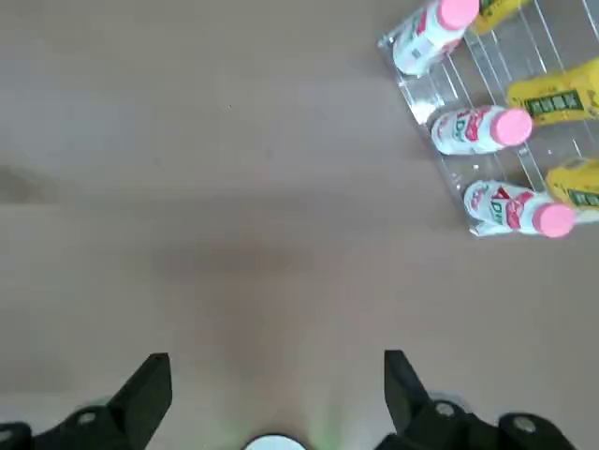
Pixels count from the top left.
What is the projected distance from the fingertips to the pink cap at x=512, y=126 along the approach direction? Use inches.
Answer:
10.2 inches
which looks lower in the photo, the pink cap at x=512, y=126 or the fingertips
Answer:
The fingertips
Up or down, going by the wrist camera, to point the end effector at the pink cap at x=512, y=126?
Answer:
Up
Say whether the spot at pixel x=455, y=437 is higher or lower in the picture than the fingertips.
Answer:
Lower
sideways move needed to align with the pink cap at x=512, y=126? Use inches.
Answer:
Right: 9.5 inches
